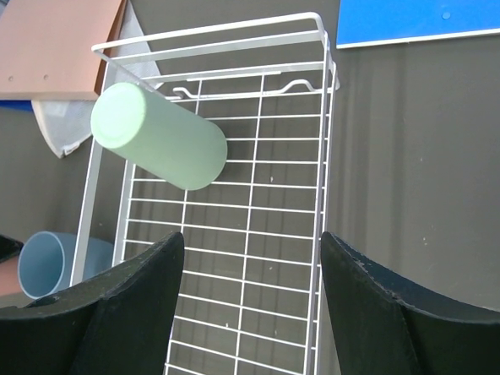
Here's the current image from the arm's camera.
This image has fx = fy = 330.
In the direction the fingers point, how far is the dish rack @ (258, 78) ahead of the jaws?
~31.4 cm
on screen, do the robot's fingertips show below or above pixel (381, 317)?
above
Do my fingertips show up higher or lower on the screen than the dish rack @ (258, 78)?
lower
